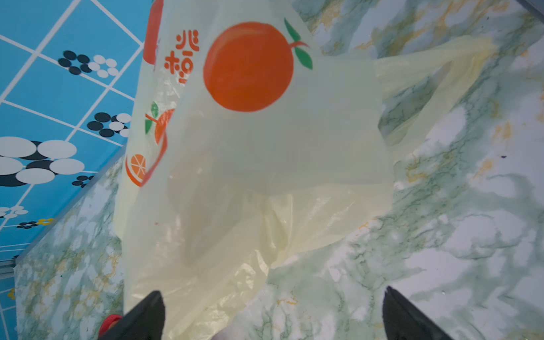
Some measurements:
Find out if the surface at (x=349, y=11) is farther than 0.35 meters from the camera No.
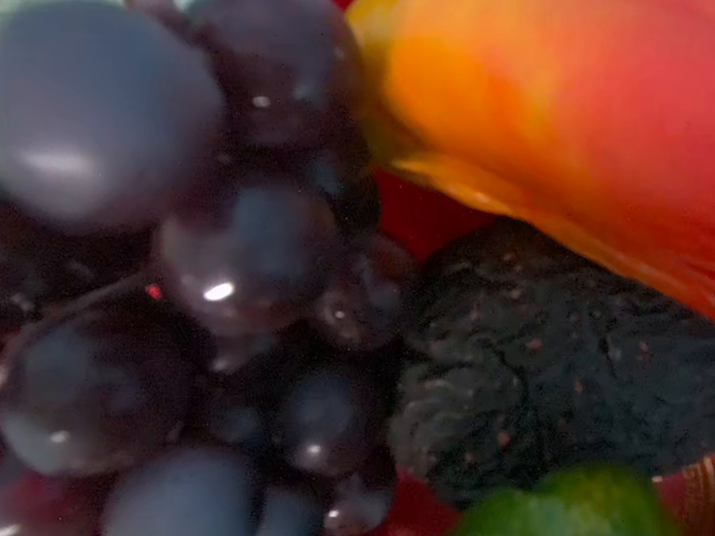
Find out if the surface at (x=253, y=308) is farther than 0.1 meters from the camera No.
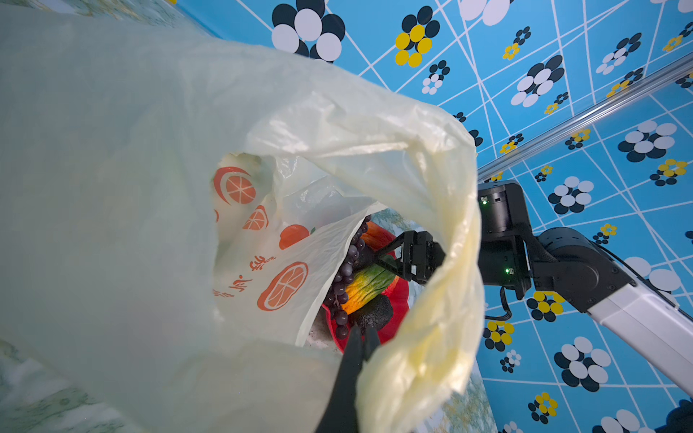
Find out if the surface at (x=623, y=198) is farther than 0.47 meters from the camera Yes.
